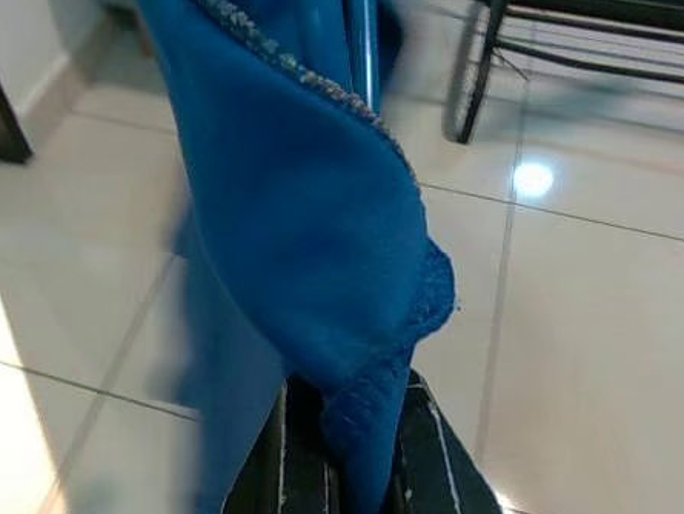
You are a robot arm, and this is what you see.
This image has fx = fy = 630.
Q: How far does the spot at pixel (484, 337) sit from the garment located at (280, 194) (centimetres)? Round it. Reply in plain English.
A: The 3D distance between the garment located at (280, 194) and the spot at pixel (484, 337) comes to 90 cm.
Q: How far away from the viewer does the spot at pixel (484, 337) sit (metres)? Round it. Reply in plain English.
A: The estimated depth of the spot at pixel (484, 337) from the camera is 0.94 m.
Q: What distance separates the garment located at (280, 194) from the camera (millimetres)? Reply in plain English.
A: Relative to the camera, the garment located at (280, 194) sits at a depth of 71 mm.
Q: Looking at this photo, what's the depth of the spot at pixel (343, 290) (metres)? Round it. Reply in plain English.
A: Relative to the camera, the spot at pixel (343, 290) sits at a depth of 0.07 m.
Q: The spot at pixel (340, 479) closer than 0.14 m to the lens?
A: Yes
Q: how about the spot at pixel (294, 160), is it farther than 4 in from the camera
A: No
